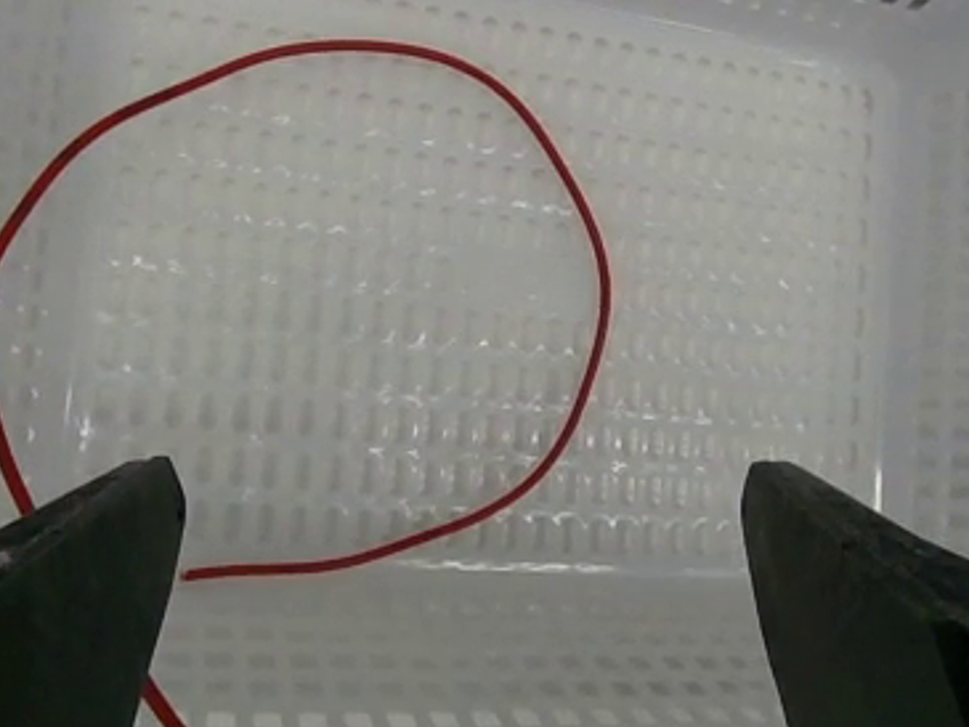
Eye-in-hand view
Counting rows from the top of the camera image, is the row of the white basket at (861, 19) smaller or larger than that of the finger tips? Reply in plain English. The row number is smaller for the white basket at (861, 19).
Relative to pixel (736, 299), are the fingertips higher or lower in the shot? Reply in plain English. In the shot, the fingertips appear lower than pixel (736, 299).
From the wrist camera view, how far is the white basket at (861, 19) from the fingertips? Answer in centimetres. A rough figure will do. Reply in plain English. From the end effector fingertips to the white basket at (861, 19) it is 26 centimetres.
